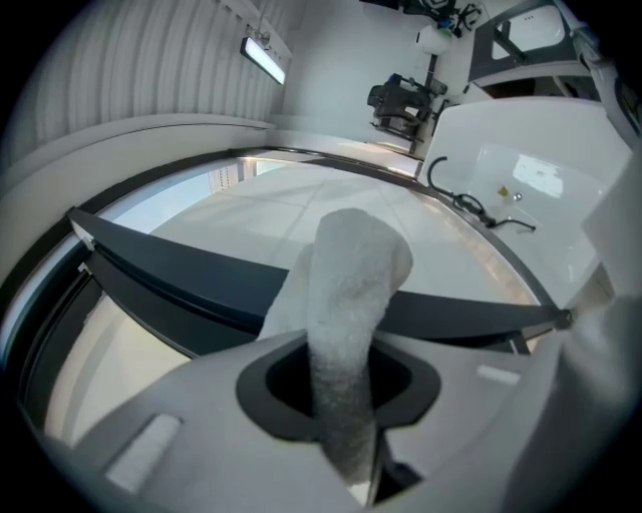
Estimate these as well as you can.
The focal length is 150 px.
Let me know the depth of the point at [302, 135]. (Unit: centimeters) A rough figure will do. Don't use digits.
Two hundred two centimetres.
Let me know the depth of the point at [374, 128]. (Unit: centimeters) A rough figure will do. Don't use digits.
Two hundred six centimetres.
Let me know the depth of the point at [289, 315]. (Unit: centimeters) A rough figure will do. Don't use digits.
Eleven centimetres.
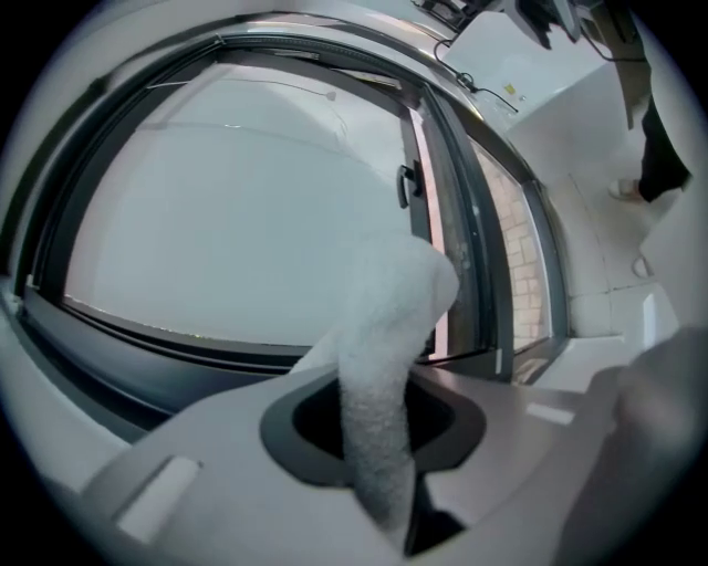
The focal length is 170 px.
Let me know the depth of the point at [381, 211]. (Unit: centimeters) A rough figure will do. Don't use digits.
Thirty-four centimetres.
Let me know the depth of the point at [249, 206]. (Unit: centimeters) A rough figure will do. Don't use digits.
Twenty-three centimetres.
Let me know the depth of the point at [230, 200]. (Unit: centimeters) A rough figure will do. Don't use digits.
Twenty-two centimetres.
